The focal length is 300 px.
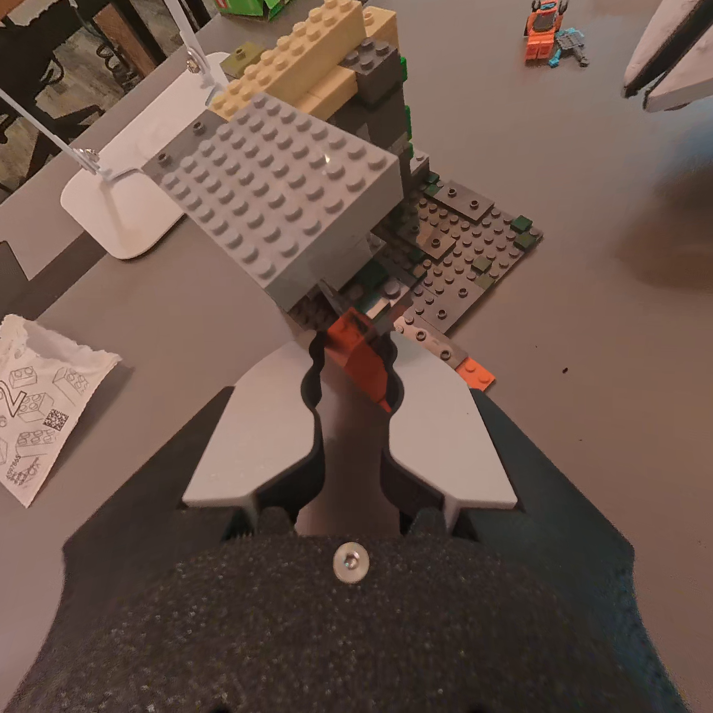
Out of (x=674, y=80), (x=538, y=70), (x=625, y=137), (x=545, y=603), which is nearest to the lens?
(x=545, y=603)

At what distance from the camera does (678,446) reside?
12.0 centimetres

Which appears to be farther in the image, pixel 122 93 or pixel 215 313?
pixel 122 93

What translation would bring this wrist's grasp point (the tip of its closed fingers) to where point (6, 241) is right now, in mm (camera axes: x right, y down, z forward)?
(-347, -104, 154)

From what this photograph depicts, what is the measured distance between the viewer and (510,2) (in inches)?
9.22

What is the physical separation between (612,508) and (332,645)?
0.435 feet

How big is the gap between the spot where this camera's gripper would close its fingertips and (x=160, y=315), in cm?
15.7

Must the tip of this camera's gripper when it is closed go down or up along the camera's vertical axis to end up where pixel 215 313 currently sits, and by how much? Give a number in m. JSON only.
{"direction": "up", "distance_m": 0.020}

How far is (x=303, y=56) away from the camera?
0.10 metres

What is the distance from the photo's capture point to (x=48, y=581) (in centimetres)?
16.6

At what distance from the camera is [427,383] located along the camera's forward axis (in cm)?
9.5

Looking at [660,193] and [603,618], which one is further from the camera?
[660,193]

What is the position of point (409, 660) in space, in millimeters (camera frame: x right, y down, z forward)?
(7, 40, 40)

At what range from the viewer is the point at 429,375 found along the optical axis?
9.9 cm

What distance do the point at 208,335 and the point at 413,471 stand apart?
6.91 inches

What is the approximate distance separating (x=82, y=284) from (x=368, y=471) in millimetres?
278

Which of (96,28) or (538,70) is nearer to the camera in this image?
(538,70)

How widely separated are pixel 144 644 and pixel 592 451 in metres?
0.15

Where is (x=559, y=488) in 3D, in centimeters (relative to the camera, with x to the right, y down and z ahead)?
(4.5, 2.9, 6.5)

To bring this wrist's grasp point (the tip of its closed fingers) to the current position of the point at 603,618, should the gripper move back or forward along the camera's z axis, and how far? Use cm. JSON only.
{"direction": "back", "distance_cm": 9.7}

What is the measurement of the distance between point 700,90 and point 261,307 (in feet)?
0.67

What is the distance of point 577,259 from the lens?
6.12 inches

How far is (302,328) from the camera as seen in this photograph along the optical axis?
0.18 meters

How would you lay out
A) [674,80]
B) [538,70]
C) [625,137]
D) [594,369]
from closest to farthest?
[674,80]
[594,369]
[625,137]
[538,70]

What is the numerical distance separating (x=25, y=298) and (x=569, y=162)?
1.397 feet

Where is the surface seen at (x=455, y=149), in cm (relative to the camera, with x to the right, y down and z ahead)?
(6.6, -13.7, 19.9)

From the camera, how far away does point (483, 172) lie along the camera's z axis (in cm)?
18.8
